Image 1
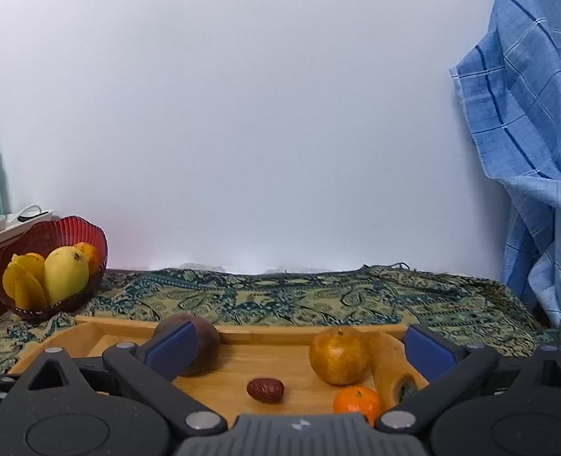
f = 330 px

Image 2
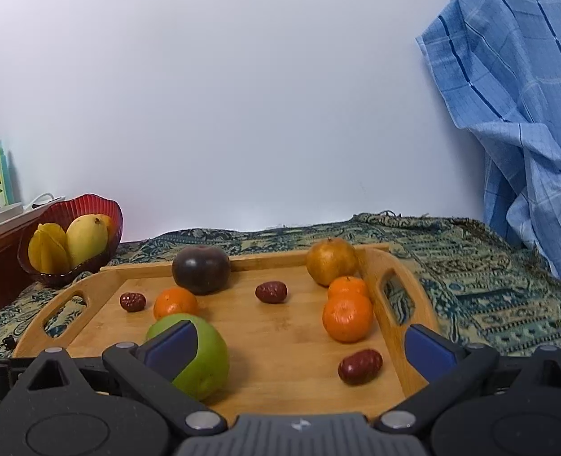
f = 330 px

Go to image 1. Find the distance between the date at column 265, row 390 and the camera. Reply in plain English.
I'd estimate 24.4 cm.
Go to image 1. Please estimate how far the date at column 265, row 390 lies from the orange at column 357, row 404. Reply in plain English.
7.5 cm
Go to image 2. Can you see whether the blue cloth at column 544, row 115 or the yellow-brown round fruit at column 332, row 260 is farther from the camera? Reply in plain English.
The blue cloth, by depth.
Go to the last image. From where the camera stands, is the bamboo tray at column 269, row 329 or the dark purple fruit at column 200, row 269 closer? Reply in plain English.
I'd say the bamboo tray.
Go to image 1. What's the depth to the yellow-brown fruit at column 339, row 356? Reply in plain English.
The depth is 25.0 cm.
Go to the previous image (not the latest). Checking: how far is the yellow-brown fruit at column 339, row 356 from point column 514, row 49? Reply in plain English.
Around 61.1 cm, point to point.
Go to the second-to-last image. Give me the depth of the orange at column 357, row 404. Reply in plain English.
Somewhere near 20.7 cm.
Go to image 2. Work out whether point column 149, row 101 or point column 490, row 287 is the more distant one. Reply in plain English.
Point column 149, row 101, it's more distant.
